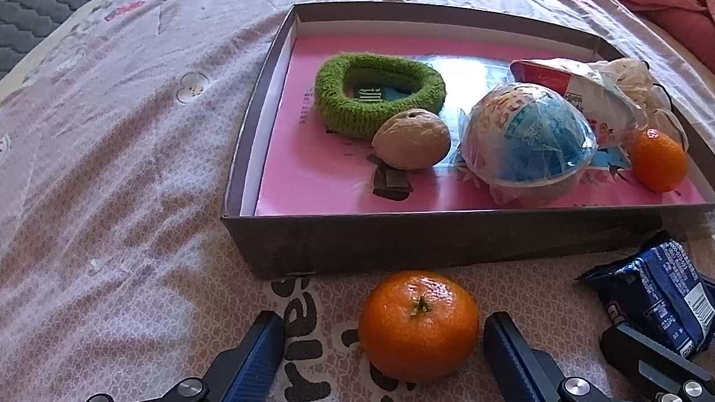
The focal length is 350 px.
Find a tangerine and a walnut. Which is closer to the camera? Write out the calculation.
Tangerine: at (419, 326), depth ≈ 9.9 cm
Walnut: at (411, 139), depth ≈ 14.8 cm
Depths: 9.9 < 14.8
Closer: tangerine
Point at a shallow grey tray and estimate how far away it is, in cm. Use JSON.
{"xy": [449, 239], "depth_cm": 12.4}
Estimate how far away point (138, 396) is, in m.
0.092
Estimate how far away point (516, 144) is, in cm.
12.0
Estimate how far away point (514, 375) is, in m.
0.087
